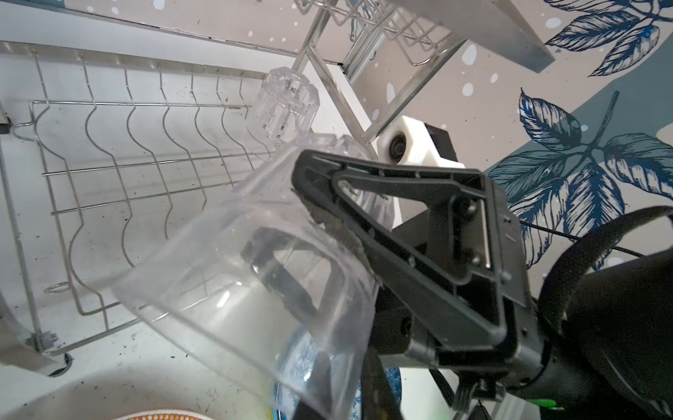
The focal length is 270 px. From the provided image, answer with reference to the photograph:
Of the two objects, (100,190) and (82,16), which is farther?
(82,16)

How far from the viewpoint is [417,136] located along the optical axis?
17.5cm

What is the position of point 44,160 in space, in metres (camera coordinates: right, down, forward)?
(-0.295, -0.046, 0.279)

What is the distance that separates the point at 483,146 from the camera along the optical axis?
554 millimetres

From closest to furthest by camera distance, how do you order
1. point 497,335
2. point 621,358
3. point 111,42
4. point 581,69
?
point 497,335, point 621,358, point 111,42, point 581,69

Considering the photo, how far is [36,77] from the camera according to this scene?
0.310m

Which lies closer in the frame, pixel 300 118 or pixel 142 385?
pixel 142 385

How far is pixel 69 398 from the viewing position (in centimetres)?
22.2

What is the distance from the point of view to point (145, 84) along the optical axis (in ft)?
1.247

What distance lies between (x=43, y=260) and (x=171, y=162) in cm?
14.9

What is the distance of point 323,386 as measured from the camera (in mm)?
77

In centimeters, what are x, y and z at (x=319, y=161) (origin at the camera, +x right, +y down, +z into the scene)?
(-0.6, -1.6, 9.4)

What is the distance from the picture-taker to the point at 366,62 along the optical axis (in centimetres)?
72.8

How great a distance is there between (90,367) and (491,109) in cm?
67.3

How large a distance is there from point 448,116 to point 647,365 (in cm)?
56.0

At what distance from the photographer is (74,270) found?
25.6cm

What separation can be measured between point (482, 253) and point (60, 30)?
530mm

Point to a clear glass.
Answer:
(231,272)
